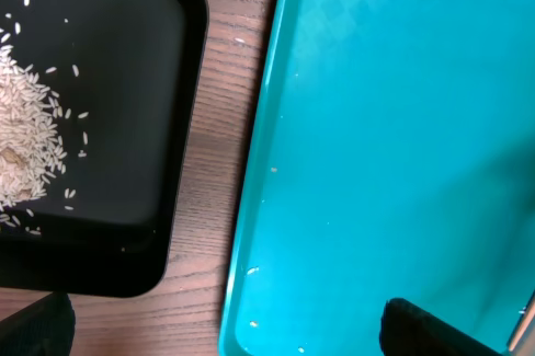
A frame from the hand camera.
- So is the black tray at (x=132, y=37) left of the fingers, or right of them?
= left
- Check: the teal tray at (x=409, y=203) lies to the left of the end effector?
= no
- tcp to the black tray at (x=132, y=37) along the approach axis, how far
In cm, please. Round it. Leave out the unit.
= 14
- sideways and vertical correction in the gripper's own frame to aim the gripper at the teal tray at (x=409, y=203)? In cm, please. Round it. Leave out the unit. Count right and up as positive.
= (13, -5)
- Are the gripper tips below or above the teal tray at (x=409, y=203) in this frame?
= below
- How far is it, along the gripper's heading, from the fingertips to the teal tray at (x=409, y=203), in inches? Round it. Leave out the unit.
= 6
